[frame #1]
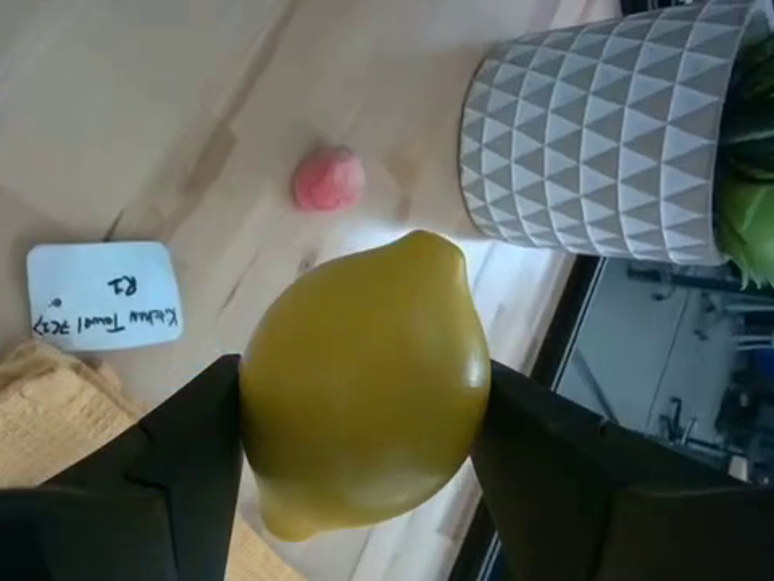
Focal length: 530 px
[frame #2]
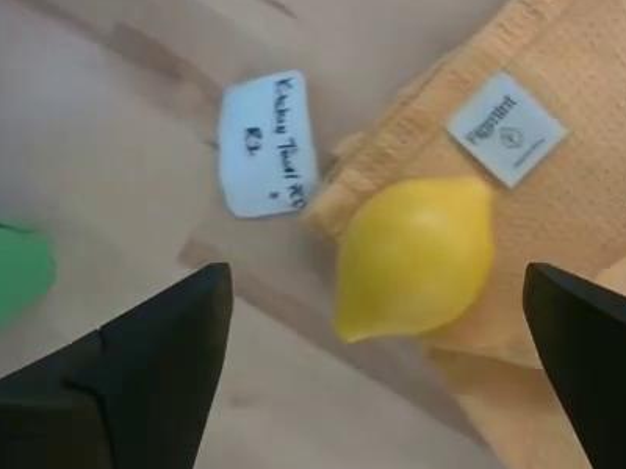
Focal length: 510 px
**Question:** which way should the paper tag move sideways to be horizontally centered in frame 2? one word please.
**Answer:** left

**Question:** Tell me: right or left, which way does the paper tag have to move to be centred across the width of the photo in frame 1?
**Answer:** right

